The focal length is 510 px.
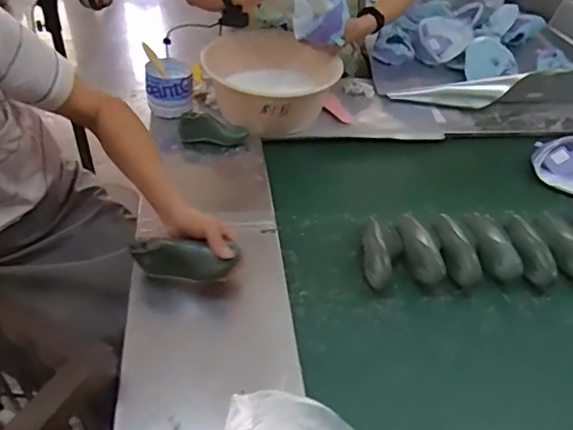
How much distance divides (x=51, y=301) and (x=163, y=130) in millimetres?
438

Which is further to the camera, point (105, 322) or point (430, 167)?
point (430, 167)

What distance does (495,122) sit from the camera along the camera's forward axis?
124.0 cm

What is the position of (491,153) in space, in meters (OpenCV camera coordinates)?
(0.472, -0.142, 1.170)

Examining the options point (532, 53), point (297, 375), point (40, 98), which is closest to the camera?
point (297, 375)

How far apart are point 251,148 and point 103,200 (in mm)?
320

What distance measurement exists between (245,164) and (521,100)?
749mm

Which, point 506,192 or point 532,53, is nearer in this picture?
point 506,192

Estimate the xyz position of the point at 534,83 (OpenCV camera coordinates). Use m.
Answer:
(0.628, -0.333, 1.287)

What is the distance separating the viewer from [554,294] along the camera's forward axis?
35.08 inches

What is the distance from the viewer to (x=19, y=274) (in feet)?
2.95

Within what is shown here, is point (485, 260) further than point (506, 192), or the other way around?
point (506, 192)

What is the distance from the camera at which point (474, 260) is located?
856mm

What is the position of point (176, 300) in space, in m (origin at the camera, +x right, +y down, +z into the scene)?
(-0.175, 0.136, 0.806)

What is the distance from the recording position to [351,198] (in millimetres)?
1196

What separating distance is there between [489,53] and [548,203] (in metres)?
0.46

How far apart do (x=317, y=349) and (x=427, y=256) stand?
26.0 cm

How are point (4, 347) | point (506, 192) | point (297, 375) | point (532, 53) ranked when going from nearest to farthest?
point (297, 375)
point (4, 347)
point (506, 192)
point (532, 53)

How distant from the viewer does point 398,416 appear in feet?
2.28

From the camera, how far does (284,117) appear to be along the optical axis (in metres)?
1.10

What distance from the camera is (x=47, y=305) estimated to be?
2.929 ft

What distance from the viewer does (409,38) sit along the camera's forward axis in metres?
1.38

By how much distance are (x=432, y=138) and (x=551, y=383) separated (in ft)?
2.02
